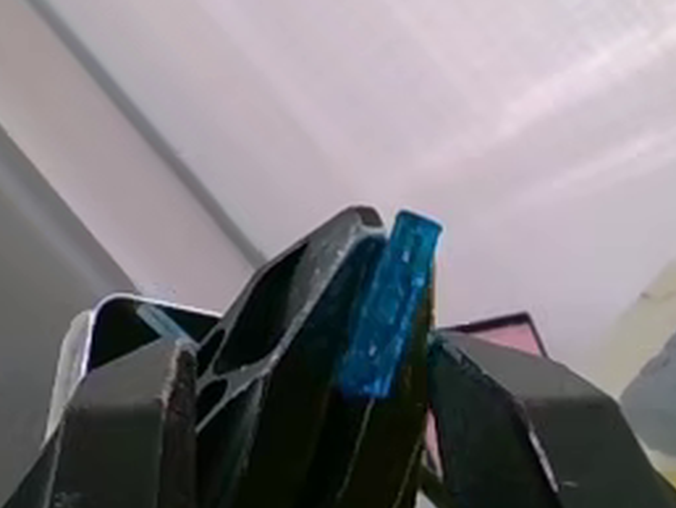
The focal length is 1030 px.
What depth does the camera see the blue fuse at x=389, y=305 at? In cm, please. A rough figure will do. about 10cm
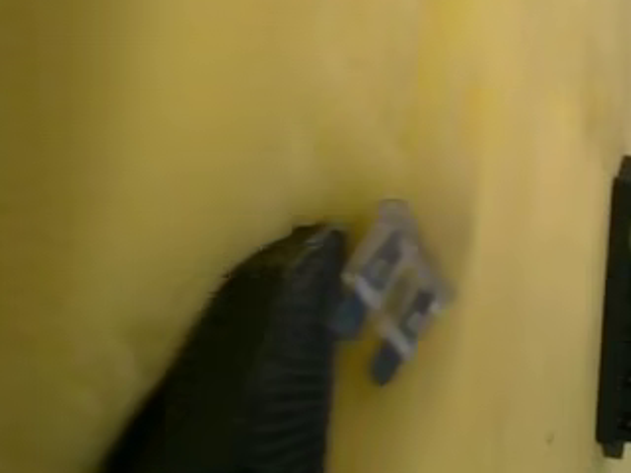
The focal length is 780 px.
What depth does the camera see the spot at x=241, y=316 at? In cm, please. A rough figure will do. about 7cm
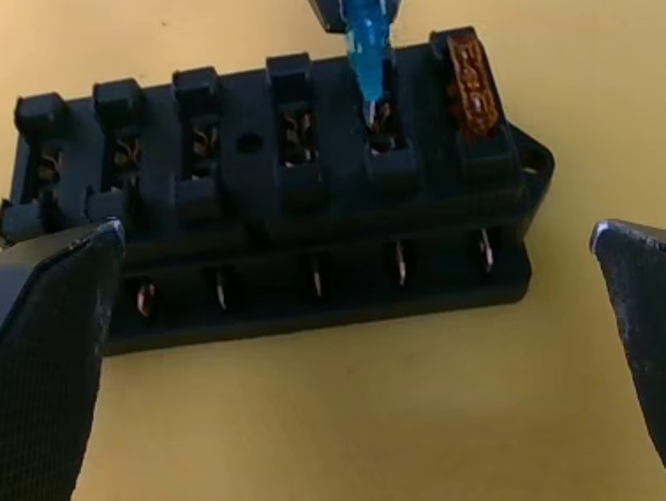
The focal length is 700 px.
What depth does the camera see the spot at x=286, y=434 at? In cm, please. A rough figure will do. about 13cm
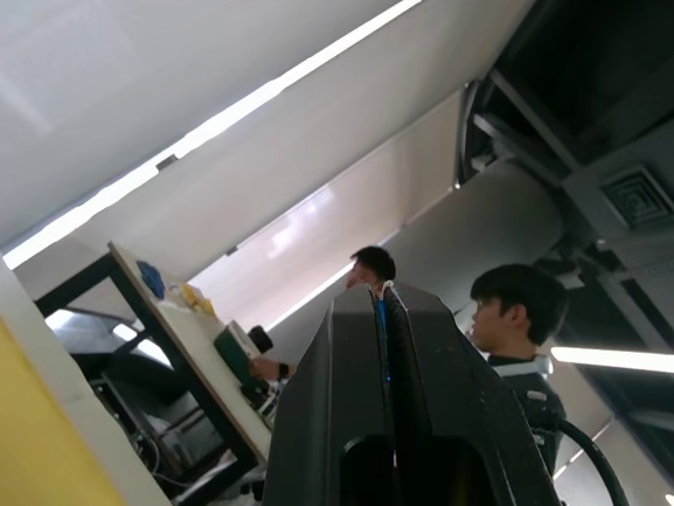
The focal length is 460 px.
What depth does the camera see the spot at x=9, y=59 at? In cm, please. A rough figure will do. about 83cm
